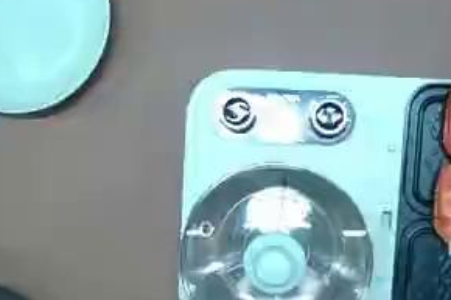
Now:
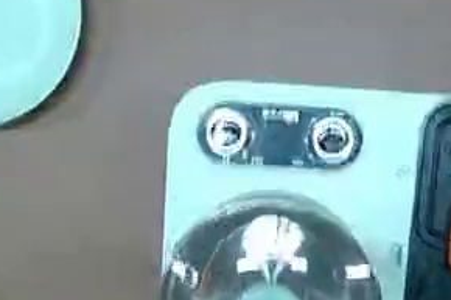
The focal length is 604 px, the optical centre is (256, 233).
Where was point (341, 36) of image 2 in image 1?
[336, 32]
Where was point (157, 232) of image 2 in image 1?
[176, 203]
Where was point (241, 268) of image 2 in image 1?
[251, 222]
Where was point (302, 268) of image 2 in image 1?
[304, 227]
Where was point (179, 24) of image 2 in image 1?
[195, 23]
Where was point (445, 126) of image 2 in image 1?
[428, 105]
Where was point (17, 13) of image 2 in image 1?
[54, 16]
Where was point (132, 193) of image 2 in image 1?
[154, 172]
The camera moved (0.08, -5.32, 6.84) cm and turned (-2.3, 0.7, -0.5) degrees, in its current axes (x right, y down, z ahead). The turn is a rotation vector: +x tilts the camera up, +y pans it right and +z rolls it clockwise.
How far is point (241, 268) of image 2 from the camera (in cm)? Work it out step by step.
In image 1: (251, 222)
Lens distortion: small
With the camera's turn undone = (251, 222) rotated by (2.3, -0.7, 0.5) degrees = (244, 198)
Disparity in y = 198 − 268 = -70 px
Pixels from centre = 198 − 233 = -35 px
Depth = (focal length × move down − pixels from centre × move ahead) / disparity = (604 × (-5.32) − (-35) × 6.84) / (-70) = (-3213.28 − (-239.4)) / (-70) = -2973.88 / (-70) = 42.5 cm
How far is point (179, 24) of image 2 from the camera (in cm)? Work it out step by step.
In image 1: (195, 23)
Lens distortion: small
With the camera's turn undone = (195, 23) rotated by (2.3, -0.7, 0.5) degrees = (189, -5)
Disparity in y = -5 − 24 = -29 px
Pixels from centre = -5 − 233 = -238 px
Depth = (focal length × move down − pixels from centre × move ahead) / disparity = (604 × (-5.32) − (-238) × 6.84) / (-29) = (-3213.28 − (-1627.92)) / (-29) = -1585.36 / (-29) = 54.7 cm
